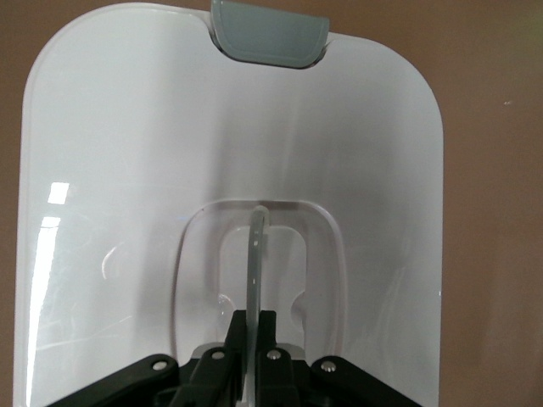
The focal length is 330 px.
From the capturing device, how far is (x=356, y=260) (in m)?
0.219

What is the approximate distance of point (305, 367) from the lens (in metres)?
0.117

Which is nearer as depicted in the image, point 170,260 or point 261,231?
point 261,231

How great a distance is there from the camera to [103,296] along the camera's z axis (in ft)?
0.614

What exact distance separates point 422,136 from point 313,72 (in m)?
0.081

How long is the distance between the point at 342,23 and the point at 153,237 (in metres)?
0.299

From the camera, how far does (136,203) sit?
0.192 m

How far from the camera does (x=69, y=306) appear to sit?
0.179 meters

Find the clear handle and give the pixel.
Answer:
(257,263)

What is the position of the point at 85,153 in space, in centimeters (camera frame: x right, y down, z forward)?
(-10.4, -2.9, 18.0)

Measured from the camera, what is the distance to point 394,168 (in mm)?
213

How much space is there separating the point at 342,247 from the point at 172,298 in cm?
11.2

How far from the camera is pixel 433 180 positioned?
0.212m

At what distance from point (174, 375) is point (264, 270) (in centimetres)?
10.6

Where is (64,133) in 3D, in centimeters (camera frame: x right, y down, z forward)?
(-11.3, -4.0, 17.5)

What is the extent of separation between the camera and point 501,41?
0.393 meters

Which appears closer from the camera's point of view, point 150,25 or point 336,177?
point 150,25

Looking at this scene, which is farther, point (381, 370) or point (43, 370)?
point (381, 370)
